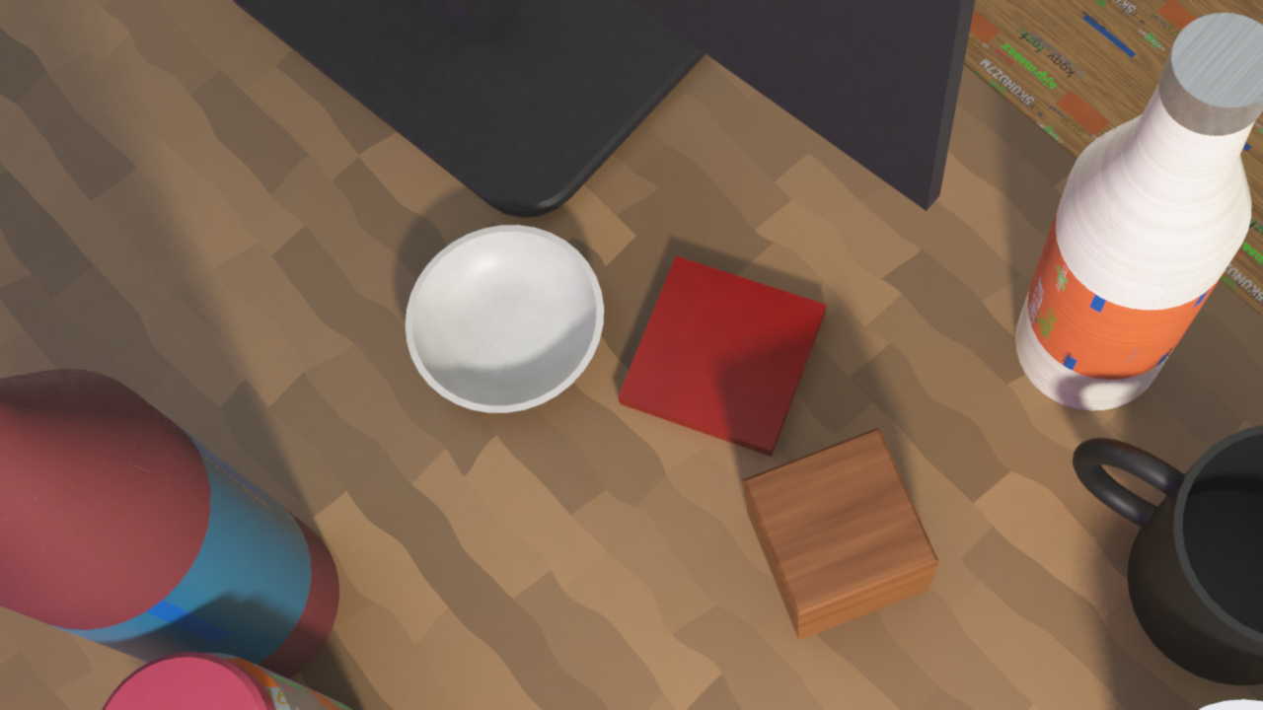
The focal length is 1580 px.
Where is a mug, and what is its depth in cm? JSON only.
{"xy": [1210, 548], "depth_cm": 61.8}
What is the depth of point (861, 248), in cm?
68.0
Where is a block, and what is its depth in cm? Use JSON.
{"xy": [840, 532], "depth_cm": 58.4}
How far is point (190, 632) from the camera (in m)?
0.540
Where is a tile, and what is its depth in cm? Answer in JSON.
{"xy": [722, 355], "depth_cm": 66.1}
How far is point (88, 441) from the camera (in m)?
0.455
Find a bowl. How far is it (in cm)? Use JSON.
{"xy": [504, 319], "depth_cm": 68.2}
